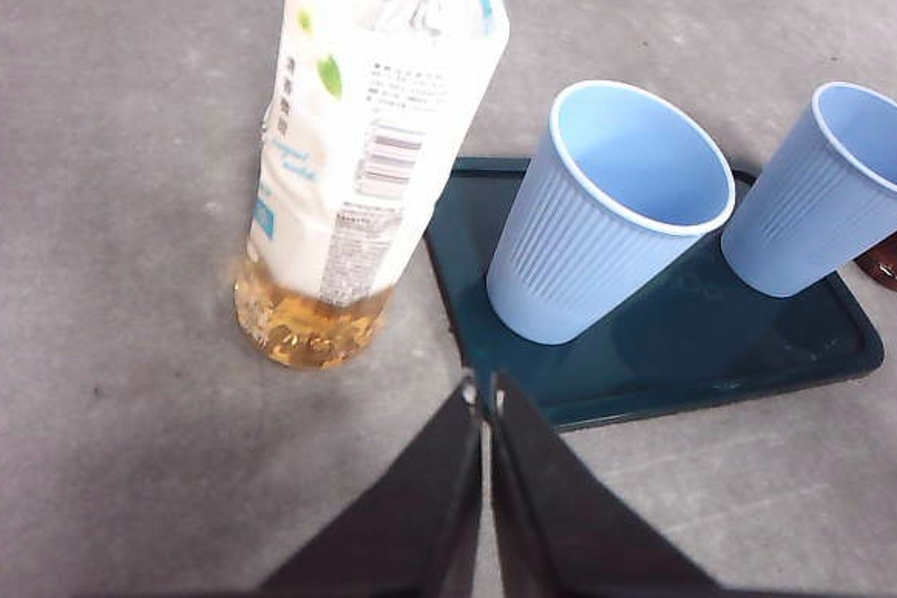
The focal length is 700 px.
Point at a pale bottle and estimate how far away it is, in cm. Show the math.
Location: (369, 119)
Opposite edges: (274, 90), (470, 124)
Apparent size = √((470 - 274)² + (124 - 90)²) = 199 px
Physical size ≈ 6.1 cm
Depth = focal length · physical size / apparent size = 700 · 6.1 / 199 = 21.5 cm
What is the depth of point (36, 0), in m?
0.375
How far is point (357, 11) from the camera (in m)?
0.178
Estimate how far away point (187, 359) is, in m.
0.283
